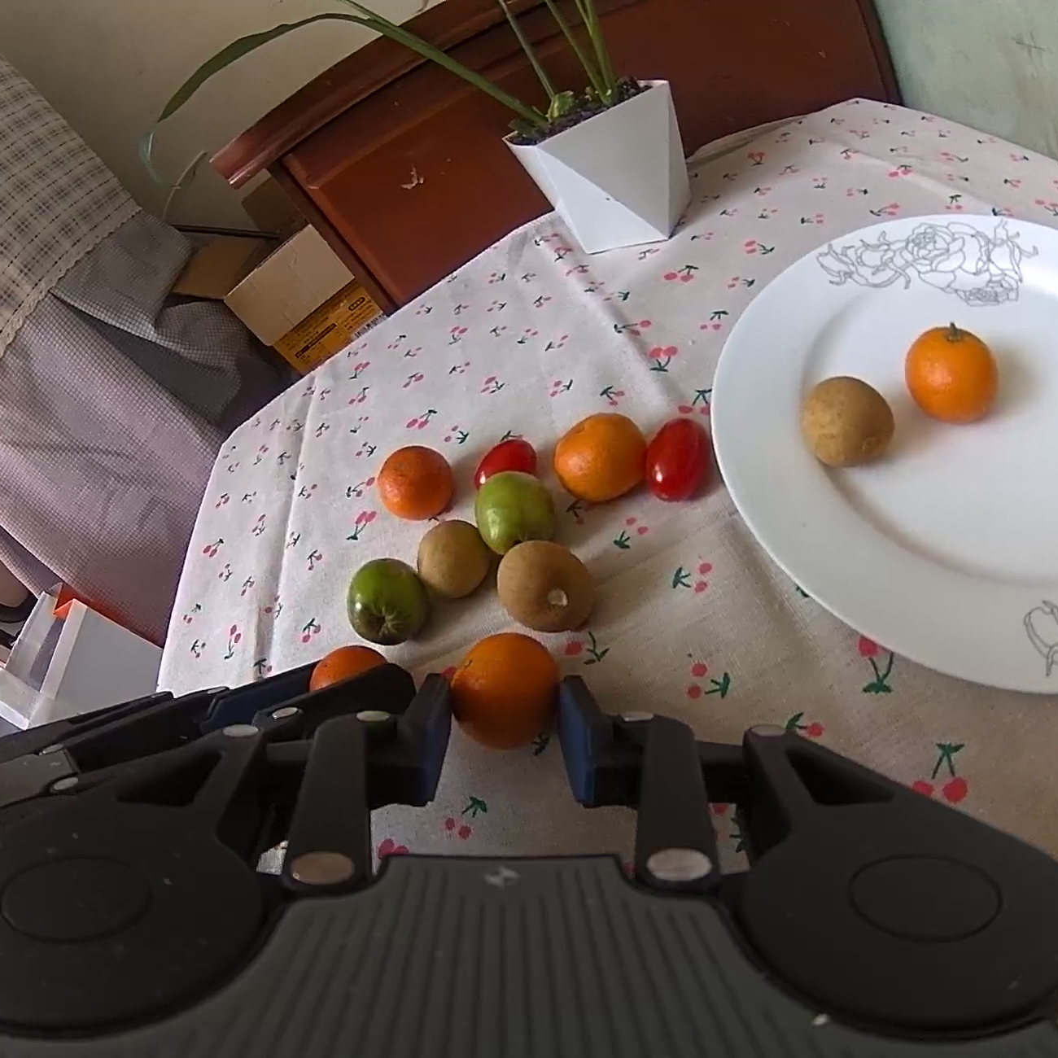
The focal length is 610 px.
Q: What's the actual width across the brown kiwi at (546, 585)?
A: 0.029 metres
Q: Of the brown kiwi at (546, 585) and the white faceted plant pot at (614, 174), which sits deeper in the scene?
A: the white faceted plant pot
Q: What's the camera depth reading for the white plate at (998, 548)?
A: 0.122 metres
